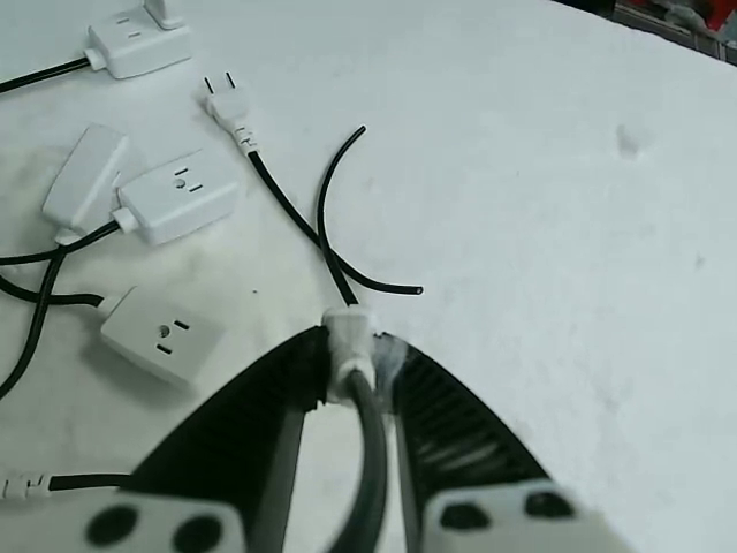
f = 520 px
(1) depth from camera for pixel x=681, y=375
Measure in centimetres. Tell me briefly.
Solution: Depth: 27.1 centimeters.
(2) Which one is more in the foreground, pixel x=571, y=456 or pixel x=333, y=175? Tell me briefly.
Solution: Closer: pixel x=571, y=456
(3) How far into the scene is pixel x=303, y=141, counting from the camera (centimetres)? Tell me briefly.
Solution: Roughly 29.3 centimeters.
(4) What distance is pixel x=19, y=295 from the camera at (centimetres)? Tell me briefly.
Solution: Somewhere near 22.5 centimeters.
(5) What's the z-distance of pixel x=120, y=137 from the camera (centimetres)? Tell me briefly.
Solution: 24.6 centimeters from the camera.
(6) camera to pixel x=44, y=198 distance pls
Measure in centimetres. Tell me briefly.
Solution: It's roughly 25.0 centimeters from the lens.
